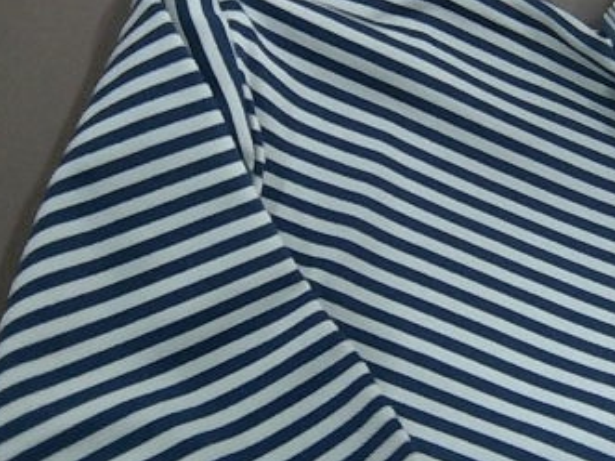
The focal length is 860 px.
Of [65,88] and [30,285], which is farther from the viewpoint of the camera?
[65,88]

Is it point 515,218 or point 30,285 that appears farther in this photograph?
point 515,218

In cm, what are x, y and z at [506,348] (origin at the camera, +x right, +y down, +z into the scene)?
(4.7, 2.8, 20.4)

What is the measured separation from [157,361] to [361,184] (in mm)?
64

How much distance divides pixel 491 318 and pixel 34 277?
104 millimetres

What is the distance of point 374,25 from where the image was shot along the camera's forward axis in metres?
0.218

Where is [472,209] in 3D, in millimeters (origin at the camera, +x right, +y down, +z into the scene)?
(42, -5, 216)

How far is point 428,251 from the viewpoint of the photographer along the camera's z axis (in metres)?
0.209

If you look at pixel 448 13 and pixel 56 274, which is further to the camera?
pixel 448 13

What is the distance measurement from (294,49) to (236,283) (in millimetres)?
63

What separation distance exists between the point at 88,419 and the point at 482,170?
0.364 ft

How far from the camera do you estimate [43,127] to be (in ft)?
0.659

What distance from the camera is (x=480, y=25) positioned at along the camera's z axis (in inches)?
8.83

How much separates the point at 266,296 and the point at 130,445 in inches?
1.60

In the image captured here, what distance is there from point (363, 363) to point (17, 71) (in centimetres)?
10.4

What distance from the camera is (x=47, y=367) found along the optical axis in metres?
0.177

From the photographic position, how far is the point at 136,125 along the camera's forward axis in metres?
0.195

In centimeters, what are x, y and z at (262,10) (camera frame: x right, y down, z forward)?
(-1.1, -5.4, 21.2)

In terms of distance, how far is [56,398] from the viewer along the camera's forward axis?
0.574 feet

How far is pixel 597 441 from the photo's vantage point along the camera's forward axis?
202 millimetres

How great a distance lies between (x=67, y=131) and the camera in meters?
0.202
